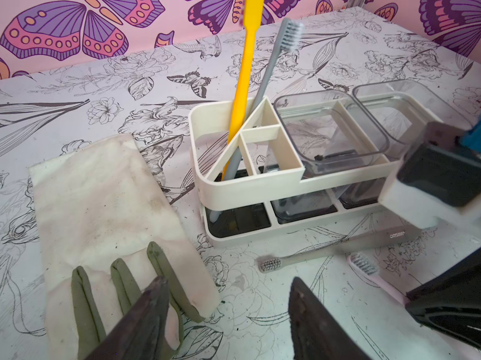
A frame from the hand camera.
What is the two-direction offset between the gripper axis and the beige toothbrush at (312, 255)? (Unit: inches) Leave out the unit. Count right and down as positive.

3.3, 3.2

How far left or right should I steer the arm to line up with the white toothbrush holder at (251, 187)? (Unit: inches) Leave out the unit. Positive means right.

0.6

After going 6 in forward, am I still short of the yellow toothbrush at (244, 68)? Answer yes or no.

no

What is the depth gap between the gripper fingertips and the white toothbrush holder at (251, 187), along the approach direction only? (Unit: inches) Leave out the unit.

2.2

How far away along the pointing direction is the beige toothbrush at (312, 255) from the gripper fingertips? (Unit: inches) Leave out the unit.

3.6

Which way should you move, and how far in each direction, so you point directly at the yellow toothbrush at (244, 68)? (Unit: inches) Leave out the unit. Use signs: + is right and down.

0.5, -3.2

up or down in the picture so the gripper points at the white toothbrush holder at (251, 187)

up

